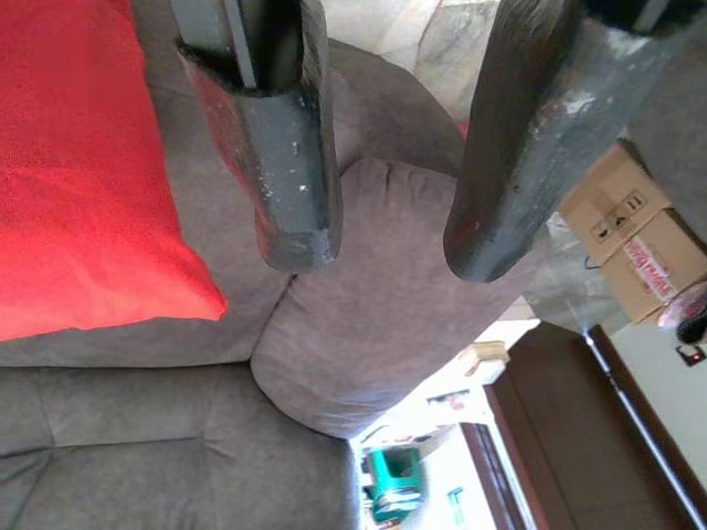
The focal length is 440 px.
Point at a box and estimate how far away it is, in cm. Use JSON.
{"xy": [661, 260], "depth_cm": 101.2}
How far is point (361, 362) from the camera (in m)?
0.623
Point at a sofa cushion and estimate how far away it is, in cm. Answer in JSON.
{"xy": [118, 447], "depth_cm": 70.3}
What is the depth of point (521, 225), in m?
0.073
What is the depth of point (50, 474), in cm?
66.6
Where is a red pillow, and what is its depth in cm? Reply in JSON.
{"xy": [96, 256], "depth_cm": 27.2}
